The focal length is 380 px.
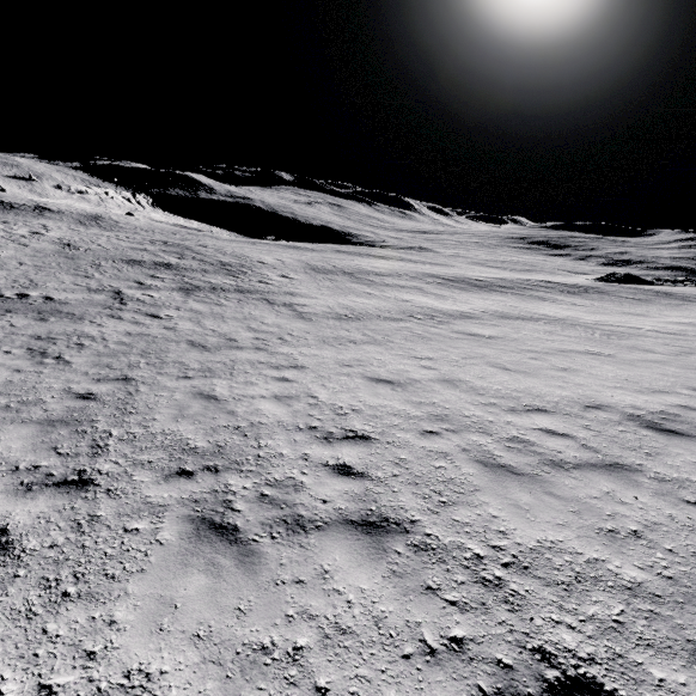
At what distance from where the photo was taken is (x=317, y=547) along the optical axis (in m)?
4.24

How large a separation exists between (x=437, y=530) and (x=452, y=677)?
5.27 feet

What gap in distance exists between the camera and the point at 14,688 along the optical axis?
2845mm

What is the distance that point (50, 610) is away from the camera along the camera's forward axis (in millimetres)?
3431

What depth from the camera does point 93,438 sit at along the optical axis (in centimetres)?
634

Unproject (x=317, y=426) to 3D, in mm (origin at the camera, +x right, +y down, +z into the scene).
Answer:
(-561, 1421, 7047)

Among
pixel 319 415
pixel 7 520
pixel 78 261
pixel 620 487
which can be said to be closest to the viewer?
pixel 7 520

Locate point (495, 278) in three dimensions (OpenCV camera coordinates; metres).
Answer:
(15.57, -7.45, 40.29)

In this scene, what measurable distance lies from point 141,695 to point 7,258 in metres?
26.5

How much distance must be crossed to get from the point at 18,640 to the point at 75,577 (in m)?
0.62

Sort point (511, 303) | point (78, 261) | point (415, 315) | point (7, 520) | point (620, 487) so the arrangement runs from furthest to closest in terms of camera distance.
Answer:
point (511, 303) → point (78, 261) → point (415, 315) → point (620, 487) → point (7, 520)

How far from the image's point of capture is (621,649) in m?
3.28

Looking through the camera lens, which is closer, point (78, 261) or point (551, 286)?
point (78, 261)

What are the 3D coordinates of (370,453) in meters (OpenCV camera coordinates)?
(0.35, 1.68, 6.18)

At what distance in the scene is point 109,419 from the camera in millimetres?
6993

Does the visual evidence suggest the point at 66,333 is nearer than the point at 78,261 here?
Yes

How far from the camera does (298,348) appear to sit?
12.3 m

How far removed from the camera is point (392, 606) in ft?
11.7

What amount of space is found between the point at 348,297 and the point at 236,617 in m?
20.2

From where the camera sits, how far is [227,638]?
3252 mm

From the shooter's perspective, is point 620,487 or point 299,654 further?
point 620,487

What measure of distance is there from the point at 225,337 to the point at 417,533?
10.0m

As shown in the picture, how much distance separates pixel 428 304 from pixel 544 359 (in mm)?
11323
